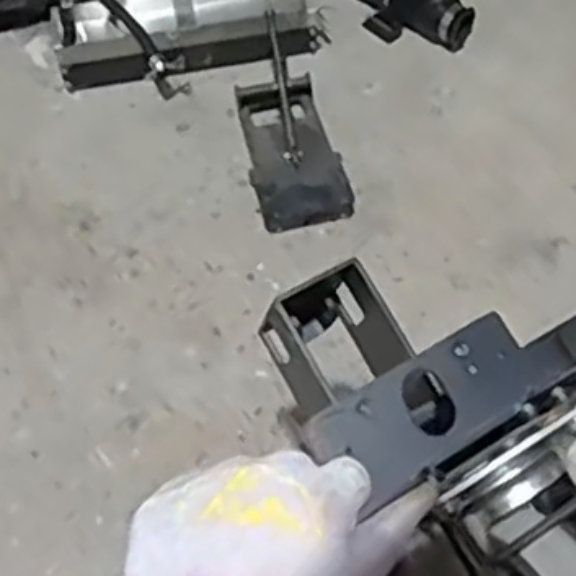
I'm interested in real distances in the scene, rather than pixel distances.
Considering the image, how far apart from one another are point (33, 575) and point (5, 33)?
28.50 inches

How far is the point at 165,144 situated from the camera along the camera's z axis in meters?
1.222

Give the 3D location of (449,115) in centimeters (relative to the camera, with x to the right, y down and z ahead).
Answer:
(21.4, -22.9, 123.7)

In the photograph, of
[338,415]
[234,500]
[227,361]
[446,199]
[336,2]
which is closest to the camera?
[234,500]

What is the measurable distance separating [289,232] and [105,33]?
38.3 centimetres

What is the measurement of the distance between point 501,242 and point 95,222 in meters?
0.483

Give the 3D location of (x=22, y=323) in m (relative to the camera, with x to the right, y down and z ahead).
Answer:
(-0.288, 0.035, 1.089)

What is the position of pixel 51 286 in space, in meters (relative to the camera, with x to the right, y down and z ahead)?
(-0.264, -0.006, 1.113)

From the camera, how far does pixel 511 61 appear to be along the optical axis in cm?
126.8

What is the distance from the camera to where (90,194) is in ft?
3.886

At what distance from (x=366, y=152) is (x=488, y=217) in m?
0.175

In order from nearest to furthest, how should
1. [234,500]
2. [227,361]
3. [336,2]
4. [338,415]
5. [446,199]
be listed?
[234,500]
[338,415]
[227,361]
[446,199]
[336,2]

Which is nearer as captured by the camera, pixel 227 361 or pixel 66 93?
pixel 227 361

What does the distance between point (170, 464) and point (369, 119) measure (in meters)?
0.499

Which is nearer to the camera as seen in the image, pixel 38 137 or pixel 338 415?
pixel 338 415

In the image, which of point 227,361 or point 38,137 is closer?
point 227,361

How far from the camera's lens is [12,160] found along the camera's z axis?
1221 mm

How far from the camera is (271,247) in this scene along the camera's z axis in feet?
3.712

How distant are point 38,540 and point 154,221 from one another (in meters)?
0.376

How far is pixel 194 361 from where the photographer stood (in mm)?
1056

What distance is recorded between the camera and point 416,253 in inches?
43.59

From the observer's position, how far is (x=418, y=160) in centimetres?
119.4

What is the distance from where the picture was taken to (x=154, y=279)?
1.115 metres
